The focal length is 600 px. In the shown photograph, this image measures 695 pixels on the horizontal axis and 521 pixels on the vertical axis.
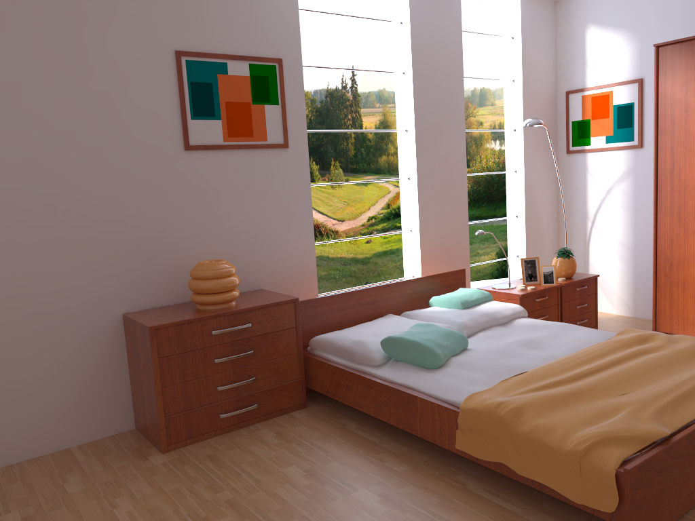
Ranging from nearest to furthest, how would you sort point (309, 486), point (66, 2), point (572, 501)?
point (572, 501)
point (309, 486)
point (66, 2)

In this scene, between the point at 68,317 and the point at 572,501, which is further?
the point at 68,317

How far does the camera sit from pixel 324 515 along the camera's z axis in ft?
7.36

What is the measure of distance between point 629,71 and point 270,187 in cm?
299

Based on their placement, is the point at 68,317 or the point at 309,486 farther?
the point at 68,317

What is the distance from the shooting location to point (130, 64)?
303 cm

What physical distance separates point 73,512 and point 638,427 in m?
2.14

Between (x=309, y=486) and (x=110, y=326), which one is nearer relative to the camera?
(x=309, y=486)

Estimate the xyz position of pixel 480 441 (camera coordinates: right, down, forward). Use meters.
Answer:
(0.52, 0.71, 2.35)

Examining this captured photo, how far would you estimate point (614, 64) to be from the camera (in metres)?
4.68

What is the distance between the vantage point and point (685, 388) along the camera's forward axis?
2386 mm

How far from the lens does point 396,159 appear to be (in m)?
6.53

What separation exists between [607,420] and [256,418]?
1.73 m

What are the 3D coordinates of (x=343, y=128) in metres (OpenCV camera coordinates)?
(-0.04, -1.37, 6.26)

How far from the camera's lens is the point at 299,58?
360 centimetres

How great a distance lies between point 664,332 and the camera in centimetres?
417

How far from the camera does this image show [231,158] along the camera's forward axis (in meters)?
3.39

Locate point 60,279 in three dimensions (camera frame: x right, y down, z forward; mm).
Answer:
(-1385, 90, 2907)

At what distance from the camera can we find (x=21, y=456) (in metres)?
2.86

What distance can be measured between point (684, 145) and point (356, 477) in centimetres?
305

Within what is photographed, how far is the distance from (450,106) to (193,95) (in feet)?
6.44

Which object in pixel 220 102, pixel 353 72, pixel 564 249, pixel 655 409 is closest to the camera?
pixel 655 409

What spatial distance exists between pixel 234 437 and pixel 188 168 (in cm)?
143
